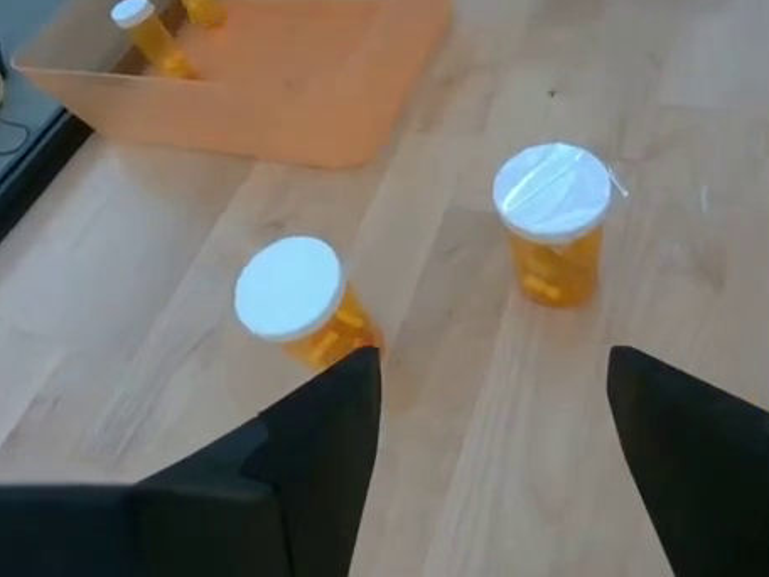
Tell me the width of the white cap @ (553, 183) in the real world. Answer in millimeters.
About 44mm.
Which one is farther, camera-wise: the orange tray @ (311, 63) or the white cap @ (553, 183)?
The orange tray.
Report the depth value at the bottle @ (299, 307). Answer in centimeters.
About 20.7cm.
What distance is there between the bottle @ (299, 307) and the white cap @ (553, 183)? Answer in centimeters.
About 10.9cm.
